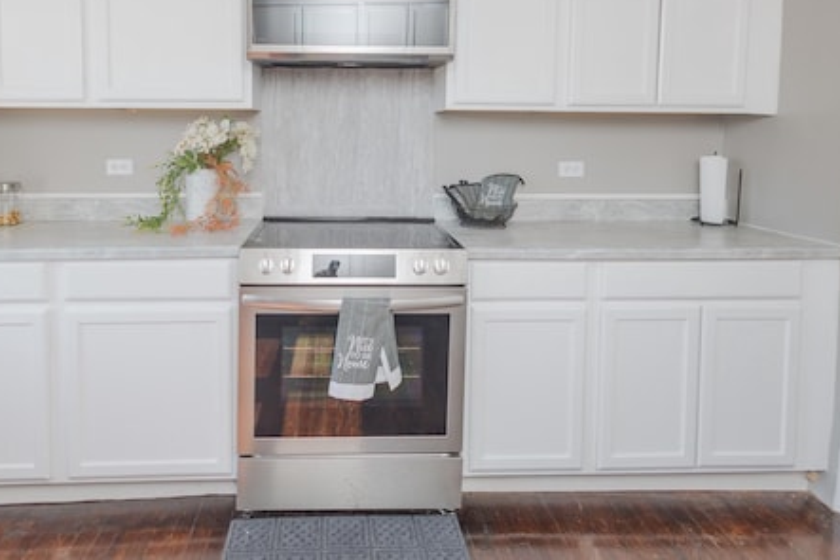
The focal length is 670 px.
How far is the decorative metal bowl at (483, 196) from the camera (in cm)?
286.1
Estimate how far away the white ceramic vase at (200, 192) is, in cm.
277.1
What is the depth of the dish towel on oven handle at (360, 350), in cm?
225.4
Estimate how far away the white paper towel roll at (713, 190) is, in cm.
296.3
